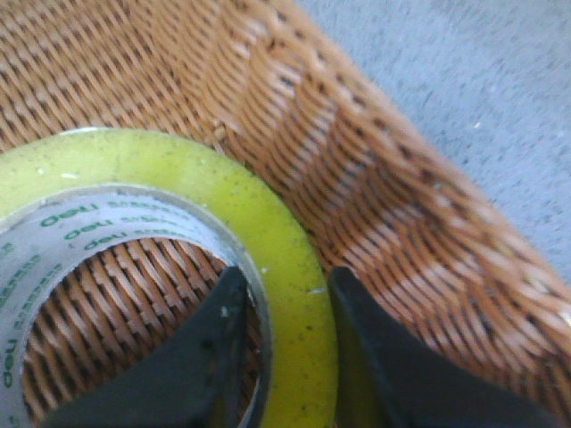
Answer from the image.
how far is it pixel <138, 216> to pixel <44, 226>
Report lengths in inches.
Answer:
around 0.9in
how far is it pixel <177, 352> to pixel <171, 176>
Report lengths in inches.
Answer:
around 1.9in
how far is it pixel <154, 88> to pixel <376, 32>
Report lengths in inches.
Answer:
around 4.5in
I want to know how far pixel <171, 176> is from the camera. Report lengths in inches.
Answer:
around 4.3in
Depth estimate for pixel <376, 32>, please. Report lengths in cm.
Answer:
around 22.9cm
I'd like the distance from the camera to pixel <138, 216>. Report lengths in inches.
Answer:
around 5.1in
